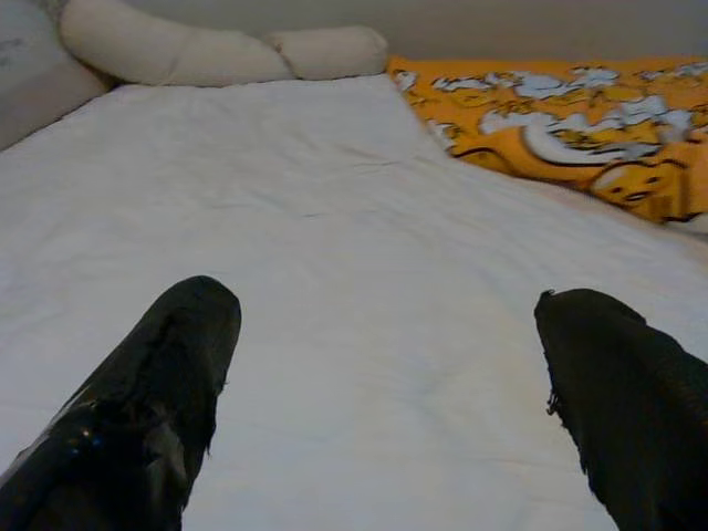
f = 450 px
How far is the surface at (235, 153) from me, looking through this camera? The depth of the surface at (235, 153) is 0.742 metres.
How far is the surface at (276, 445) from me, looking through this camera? The depth of the surface at (276, 445) is 0.299 metres.
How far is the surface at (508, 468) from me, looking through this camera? The depth of the surface at (508, 468) is 0.286 metres.
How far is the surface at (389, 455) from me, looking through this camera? The depth of the surface at (389, 455) is 0.294 metres.
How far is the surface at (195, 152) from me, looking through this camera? The depth of the surface at (195, 152) is 0.748 metres.
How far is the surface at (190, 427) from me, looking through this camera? The depth of the surface at (190, 427) is 0.072 metres.
